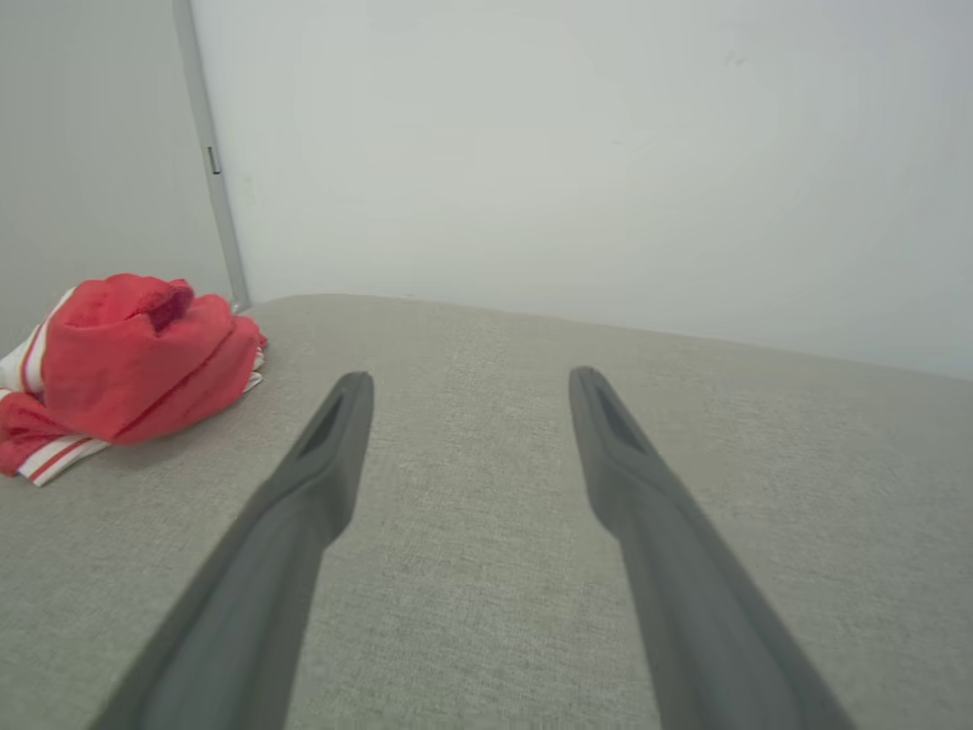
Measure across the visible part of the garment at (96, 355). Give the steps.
Physical size ≈ 9.5 cm
Edge pixels: (71, 289), (132, 445)
Size in pixels = √((132 − 71)² + (445 − 289)²) = 168 px
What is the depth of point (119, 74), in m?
0.526
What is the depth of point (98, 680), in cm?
19.1
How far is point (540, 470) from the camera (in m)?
0.294
